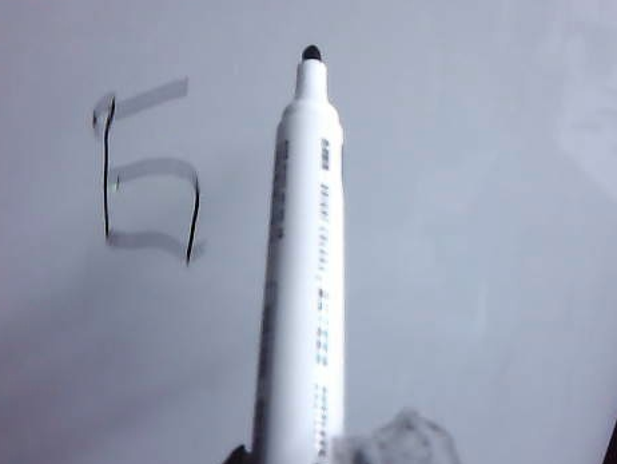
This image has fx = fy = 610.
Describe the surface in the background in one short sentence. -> It is a smooth, pale surface that looks like a whiteboard.
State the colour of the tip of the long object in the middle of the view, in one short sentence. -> The tip is black.
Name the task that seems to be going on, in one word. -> Writing
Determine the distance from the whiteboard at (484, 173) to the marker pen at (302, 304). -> 0.275 meters.
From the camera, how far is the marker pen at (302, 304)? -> 0.097 meters.
